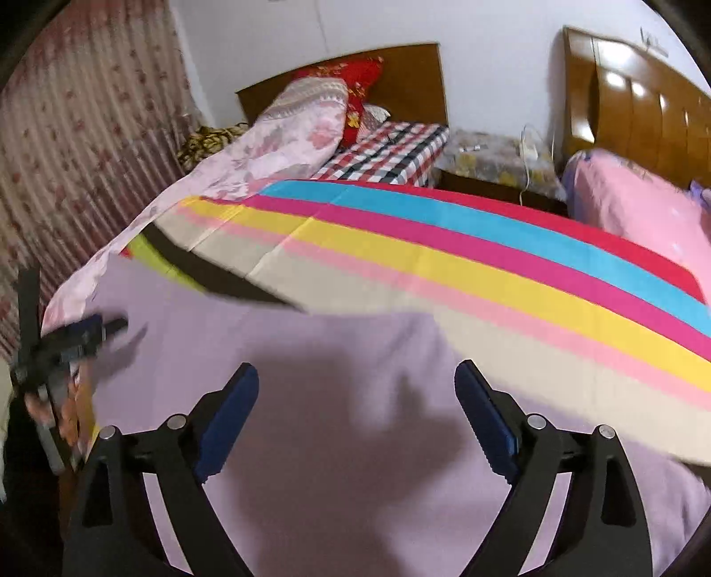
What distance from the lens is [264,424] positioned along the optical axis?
0.647ft

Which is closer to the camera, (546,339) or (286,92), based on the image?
(546,339)

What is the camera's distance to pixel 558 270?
243 mm

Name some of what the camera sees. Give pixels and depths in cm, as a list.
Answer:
- wooden headboard (399, 84): 109.8 cm
- checked blanket (392, 151): 99.5 cm

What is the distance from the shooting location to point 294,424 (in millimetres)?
194

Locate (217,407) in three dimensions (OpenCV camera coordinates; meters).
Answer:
(-0.046, 0.037, 0.077)

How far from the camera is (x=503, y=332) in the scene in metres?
0.215

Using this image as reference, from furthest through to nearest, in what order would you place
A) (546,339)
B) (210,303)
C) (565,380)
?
(210,303), (546,339), (565,380)

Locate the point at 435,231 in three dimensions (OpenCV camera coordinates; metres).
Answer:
(0.098, -0.077, 0.322)

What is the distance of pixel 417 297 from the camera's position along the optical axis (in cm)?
25.9

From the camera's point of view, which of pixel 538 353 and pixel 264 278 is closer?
pixel 538 353

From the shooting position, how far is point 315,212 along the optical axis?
0.406m

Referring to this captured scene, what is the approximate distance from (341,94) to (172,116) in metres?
1.586

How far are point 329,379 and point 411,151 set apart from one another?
1.014 m

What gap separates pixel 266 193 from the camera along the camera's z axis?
506 mm

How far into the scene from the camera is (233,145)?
49.46 inches

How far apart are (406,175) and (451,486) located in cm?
92.0

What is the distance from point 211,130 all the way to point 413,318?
2.257 metres
